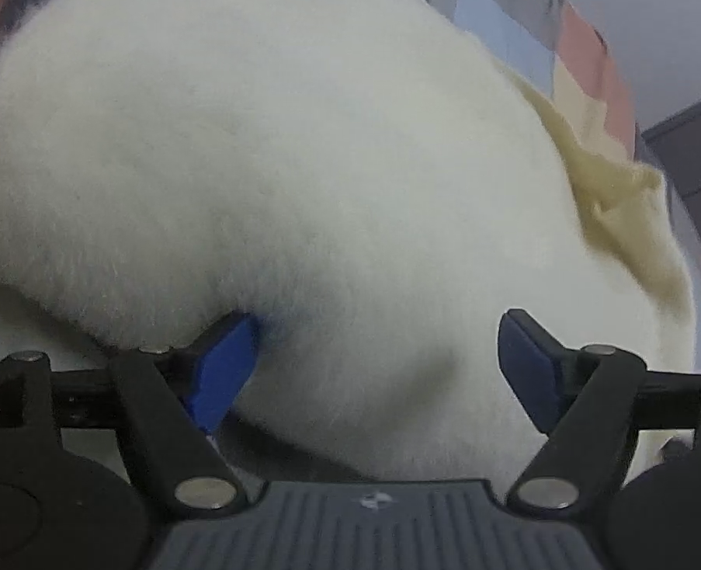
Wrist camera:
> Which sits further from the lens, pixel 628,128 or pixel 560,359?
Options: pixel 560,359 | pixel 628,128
pixel 628,128
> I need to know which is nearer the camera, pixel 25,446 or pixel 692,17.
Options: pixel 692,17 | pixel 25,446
pixel 25,446
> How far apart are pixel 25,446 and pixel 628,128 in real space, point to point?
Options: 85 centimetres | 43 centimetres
85 centimetres
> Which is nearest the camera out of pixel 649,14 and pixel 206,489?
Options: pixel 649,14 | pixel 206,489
pixel 206,489
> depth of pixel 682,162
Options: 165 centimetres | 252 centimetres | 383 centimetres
165 centimetres
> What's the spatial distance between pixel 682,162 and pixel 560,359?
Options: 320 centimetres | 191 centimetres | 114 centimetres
191 centimetres
